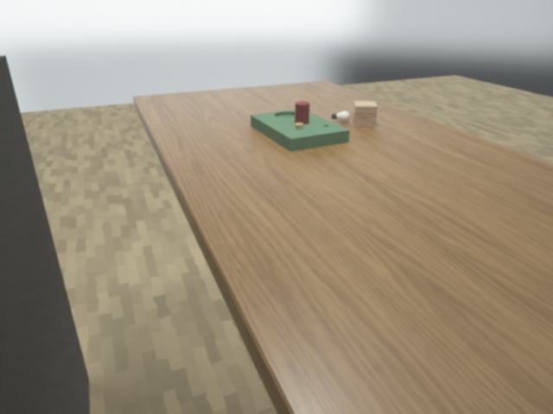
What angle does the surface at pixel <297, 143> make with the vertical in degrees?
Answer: 0
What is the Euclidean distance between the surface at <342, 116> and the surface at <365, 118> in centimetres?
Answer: 4.7
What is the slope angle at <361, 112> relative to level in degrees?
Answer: 90
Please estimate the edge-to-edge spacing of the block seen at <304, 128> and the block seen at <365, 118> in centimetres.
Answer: 6.4
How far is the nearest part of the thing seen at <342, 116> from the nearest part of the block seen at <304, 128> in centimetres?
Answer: 4.3
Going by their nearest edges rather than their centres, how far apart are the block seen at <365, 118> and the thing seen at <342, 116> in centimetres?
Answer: 0.6
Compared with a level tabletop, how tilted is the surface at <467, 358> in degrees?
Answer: 0
